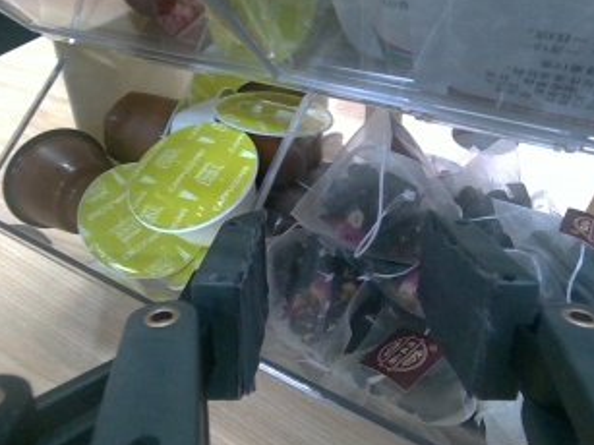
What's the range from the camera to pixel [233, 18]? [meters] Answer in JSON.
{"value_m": 0.116}
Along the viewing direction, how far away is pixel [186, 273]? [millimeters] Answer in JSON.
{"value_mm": 183}
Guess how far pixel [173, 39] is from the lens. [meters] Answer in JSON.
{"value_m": 0.149}
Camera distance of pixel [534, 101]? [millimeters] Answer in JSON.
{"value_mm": 99}
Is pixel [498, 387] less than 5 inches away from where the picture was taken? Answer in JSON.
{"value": true}
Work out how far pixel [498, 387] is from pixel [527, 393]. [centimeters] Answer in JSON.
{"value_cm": 0.6}
